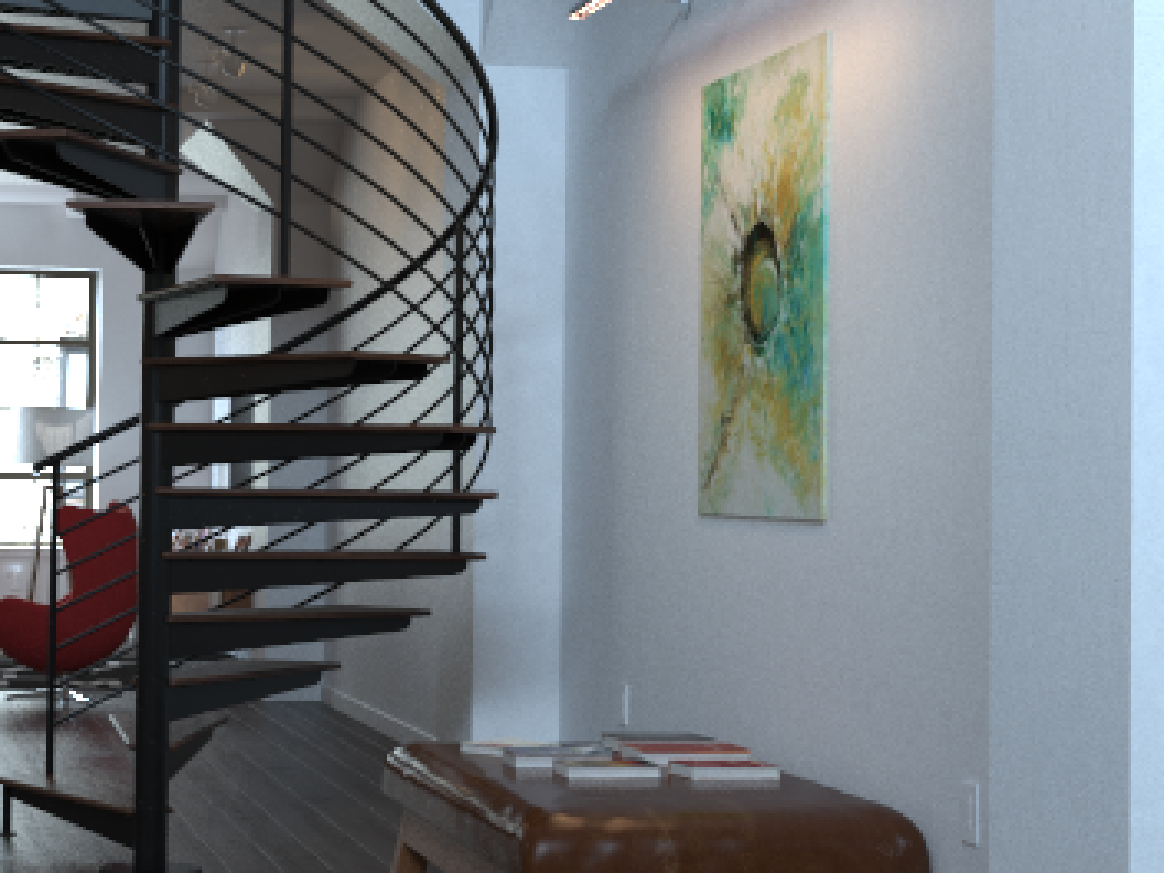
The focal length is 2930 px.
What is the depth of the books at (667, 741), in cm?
763.8
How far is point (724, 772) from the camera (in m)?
6.978
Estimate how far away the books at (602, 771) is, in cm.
697.1
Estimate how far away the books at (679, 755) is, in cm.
732.1
